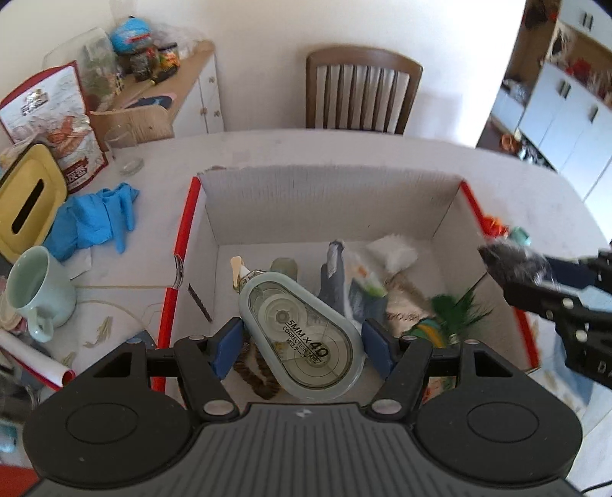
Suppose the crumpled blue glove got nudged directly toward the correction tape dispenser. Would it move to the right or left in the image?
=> right
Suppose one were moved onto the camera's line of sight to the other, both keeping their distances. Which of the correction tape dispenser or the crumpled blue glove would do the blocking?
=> the correction tape dispenser
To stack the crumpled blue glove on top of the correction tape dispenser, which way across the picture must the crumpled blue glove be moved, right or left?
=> right
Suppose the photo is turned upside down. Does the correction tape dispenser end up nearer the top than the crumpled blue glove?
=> yes
